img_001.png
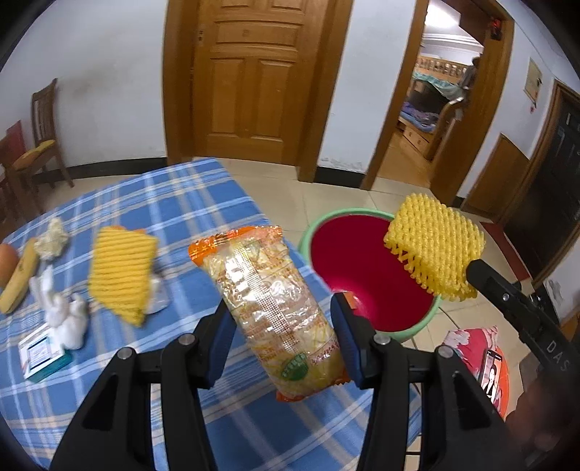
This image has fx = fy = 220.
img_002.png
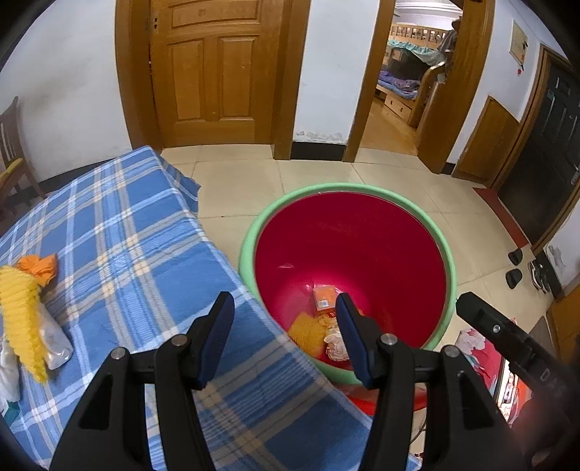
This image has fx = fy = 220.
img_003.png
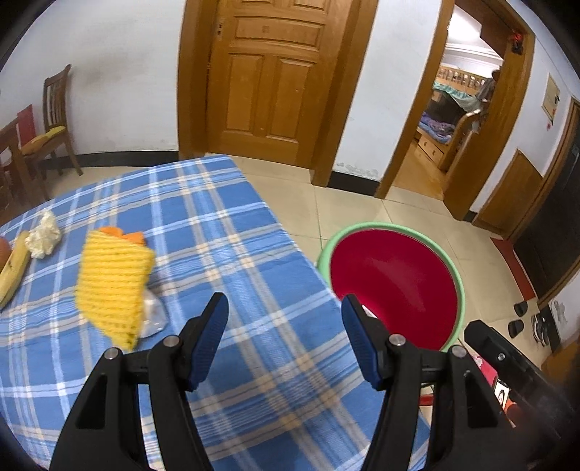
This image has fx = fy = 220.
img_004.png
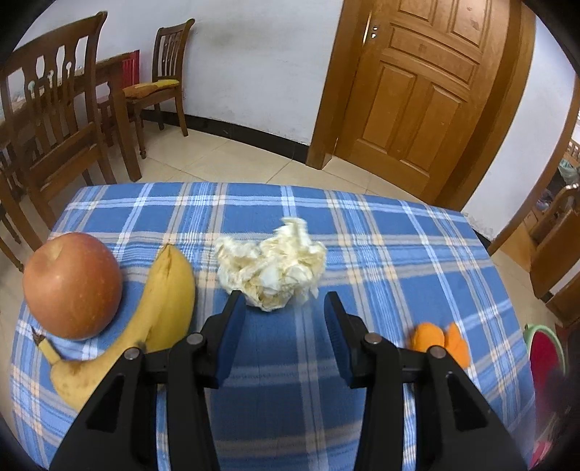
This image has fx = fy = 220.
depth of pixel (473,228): 1011 mm.
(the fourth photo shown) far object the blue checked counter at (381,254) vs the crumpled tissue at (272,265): The blue checked counter.
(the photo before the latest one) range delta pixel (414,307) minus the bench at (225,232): 118 mm.
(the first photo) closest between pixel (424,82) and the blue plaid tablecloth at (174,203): The blue plaid tablecloth at (174,203).
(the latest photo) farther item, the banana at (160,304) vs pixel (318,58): Pixel (318,58).
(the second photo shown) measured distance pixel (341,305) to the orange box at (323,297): 300 mm.
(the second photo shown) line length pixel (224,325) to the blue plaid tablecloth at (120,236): 161 mm.
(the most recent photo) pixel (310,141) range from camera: 1217 mm.
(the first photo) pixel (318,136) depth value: 1208 mm.
